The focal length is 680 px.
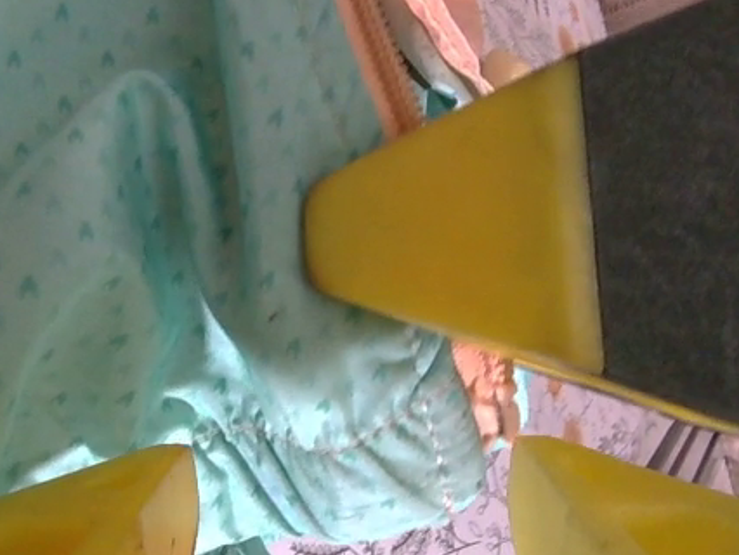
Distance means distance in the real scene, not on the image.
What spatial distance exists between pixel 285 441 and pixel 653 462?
46.8 cm

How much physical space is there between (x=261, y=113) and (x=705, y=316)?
0.061 meters

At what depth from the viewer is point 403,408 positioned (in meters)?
0.093

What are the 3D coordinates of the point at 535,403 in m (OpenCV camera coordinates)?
(0.085, 0.064, 0.356)

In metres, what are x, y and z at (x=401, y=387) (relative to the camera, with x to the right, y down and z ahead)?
(0.004, 0.015, 0.092)

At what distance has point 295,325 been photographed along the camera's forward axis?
90 mm

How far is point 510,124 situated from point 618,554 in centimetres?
4.5

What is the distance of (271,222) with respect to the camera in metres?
0.091

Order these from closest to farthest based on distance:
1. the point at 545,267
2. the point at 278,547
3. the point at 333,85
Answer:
the point at 545,267, the point at 333,85, the point at 278,547

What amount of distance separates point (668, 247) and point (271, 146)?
0.169 ft

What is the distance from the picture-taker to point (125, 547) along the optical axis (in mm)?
69

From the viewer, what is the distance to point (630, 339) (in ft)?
0.243

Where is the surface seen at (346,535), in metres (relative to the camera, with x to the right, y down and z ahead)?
(-0.004, 0.039, 0.105)

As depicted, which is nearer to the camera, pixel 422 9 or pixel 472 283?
pixel 472 283

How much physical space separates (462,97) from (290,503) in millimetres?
197

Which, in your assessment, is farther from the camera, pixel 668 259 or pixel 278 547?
pixel 278 547

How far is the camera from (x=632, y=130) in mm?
75

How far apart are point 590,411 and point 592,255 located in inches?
14.60

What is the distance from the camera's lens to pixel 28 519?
73mm

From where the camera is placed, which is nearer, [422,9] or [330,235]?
[330,235]

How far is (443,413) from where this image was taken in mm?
94

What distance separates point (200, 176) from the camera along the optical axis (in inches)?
3.98

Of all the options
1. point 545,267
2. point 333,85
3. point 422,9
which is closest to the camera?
point 545,267
